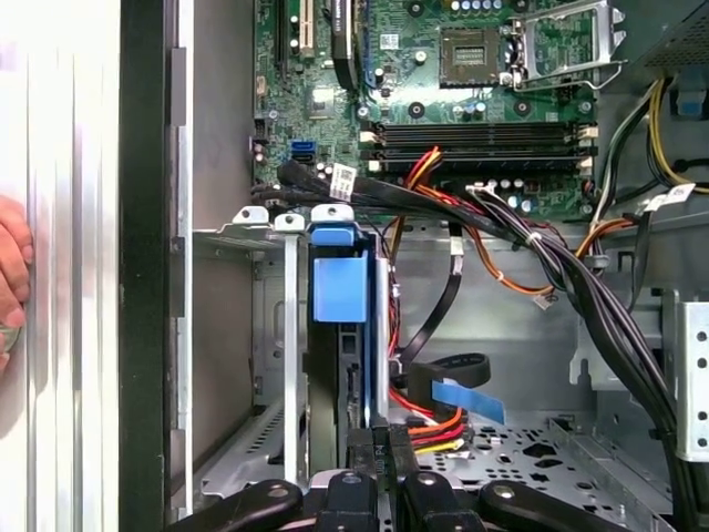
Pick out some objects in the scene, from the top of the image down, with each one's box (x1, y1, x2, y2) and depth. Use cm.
1. green motherboard: [254, 0, 595, 219]; 31.6 cm
2. metal CPU socket bracket: [511, 0, 626, 92]; 28.4 cm
3. orange wire: [390, 146, 441, 264]; 25.3 cm
4. black ribbon cable: [628, 212, 653, 313]; 23.5 cm
5. orange wire: [465, 219, 631, 296]; 28.0 cm
6. black ribbon cable: [399, 223, 464, 371]; 27.8 cm
7. black ribbon cable: [403, 352, 492, 412]; 16.7 cm

